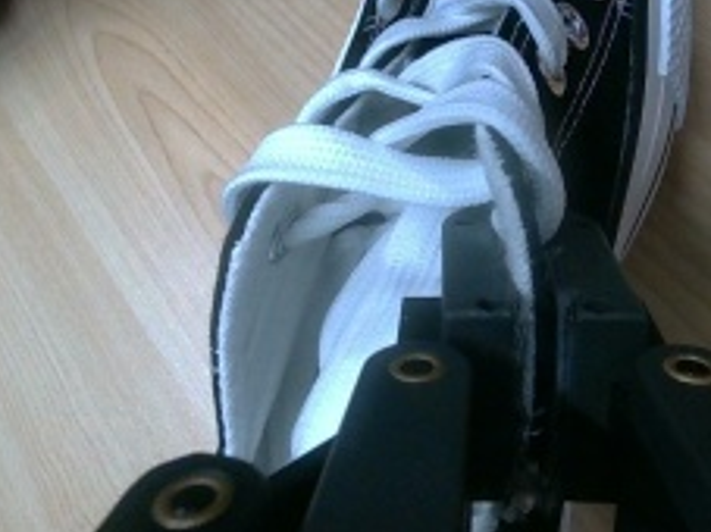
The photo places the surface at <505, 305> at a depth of 79 millimetres.
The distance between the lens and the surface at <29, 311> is 252 millimetres.
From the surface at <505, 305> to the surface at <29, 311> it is 215 millimetres.
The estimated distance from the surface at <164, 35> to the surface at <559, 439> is 237 millimetres.
